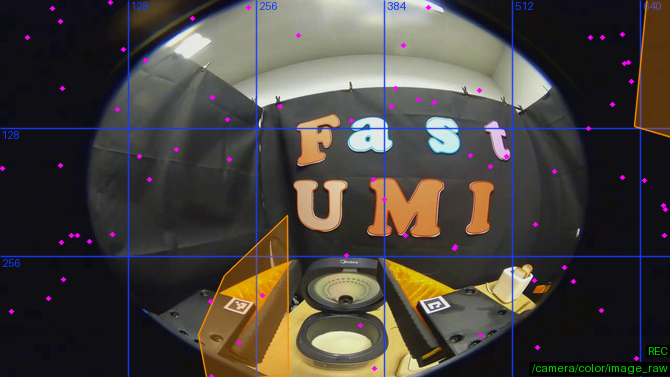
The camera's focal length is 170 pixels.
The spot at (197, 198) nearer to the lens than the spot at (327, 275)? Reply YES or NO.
NO
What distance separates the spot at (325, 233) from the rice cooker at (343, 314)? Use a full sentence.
From the spot at (325, 233) to the rice cooker at (343, 314) it is 53.4 centimeters.
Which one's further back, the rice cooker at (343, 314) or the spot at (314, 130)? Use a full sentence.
Between the spot at (314, 130) and the rice cooker at (343, 314), the one that lies farther from the camera is the spot at (314, 130).
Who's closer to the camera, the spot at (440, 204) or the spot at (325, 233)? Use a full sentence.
The nearer to the camera, of the spot at (440, 204) and the spot at (325, 233), is the spot at (440, 204).
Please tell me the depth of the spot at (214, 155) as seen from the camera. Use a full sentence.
Seen from the camera, the spot at (214, 155) lies at a depth of 66.4 centimeters.
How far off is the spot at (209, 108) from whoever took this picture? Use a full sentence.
From the lens, the spot at (209, 108) is about 57.9 centimeters away.
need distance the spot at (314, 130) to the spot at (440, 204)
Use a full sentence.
The spot at (440, 204) lies at a distance from the spot at (314, 130) of about 82.9 centimeters.
